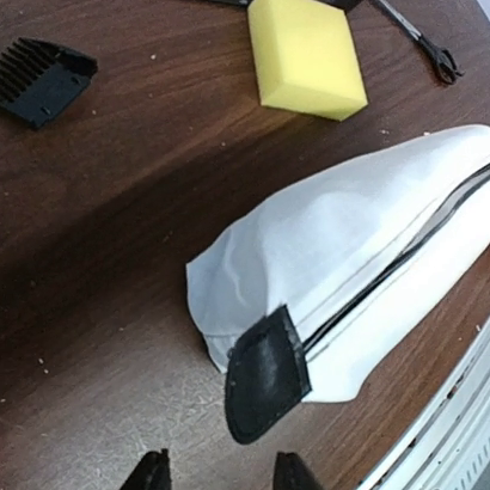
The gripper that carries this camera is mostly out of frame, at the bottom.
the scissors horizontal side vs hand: right
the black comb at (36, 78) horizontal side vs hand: left
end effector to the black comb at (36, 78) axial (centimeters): 14.9
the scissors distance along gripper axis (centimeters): 34.0
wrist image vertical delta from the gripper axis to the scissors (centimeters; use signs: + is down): -13.7
